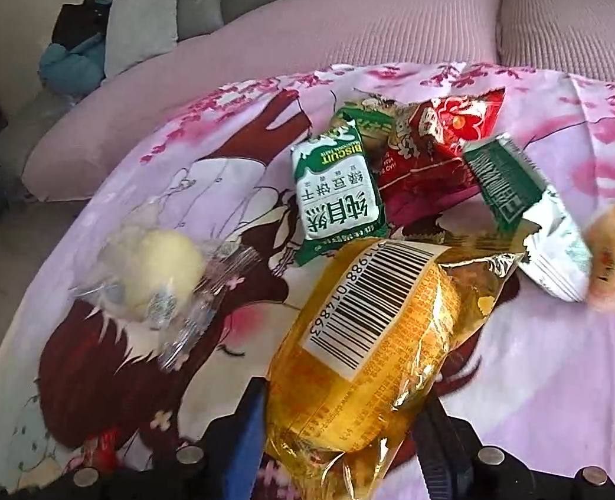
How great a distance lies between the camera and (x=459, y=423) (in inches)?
3.18

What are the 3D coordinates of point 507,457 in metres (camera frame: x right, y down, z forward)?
(0.045, 0.046, 0.063)

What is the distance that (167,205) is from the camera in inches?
10.63

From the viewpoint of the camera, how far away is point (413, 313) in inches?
3.94

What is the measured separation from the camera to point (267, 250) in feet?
0.695

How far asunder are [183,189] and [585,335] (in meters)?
0.279

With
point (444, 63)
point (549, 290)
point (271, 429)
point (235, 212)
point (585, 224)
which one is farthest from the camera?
point (444, 63)

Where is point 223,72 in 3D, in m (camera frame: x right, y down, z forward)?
(-0.134, -0.279, 0.508)

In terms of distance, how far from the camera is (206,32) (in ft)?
3.215

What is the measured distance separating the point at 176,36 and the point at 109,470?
1190 mm

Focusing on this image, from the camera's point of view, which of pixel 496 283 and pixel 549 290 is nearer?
pixel 496 283

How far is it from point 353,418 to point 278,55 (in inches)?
19.46

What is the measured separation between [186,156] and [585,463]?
355 mm

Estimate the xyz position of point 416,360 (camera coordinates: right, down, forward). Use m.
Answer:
(0.031, 0.031, 0.097)

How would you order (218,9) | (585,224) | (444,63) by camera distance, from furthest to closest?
(218,9) → (444,63) → (585,224)

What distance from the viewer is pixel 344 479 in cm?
9.2

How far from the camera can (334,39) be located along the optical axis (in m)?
0.434

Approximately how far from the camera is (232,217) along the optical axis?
23.4 cm

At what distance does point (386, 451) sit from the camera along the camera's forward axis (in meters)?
0.094

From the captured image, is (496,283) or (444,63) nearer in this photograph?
(496,283)

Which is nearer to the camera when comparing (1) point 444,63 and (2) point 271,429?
(2) point 271,429

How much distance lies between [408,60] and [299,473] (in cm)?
39.2

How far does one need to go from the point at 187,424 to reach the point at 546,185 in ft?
0.627
